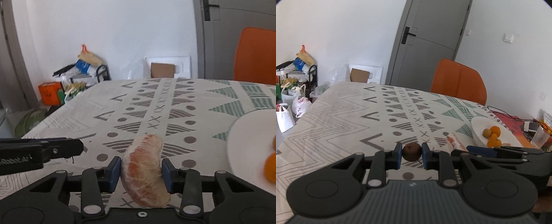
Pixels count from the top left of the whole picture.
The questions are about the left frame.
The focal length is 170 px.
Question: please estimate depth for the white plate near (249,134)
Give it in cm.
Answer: 19.8 cm.

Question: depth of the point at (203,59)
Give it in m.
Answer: 1.498 m.

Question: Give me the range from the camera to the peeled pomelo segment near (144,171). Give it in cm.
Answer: 10.8 cm.

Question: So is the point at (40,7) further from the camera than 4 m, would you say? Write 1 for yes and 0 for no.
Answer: 0

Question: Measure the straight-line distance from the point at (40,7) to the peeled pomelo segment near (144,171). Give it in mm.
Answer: 2592 mm.

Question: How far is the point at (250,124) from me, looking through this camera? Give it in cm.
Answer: 20.5 cm.

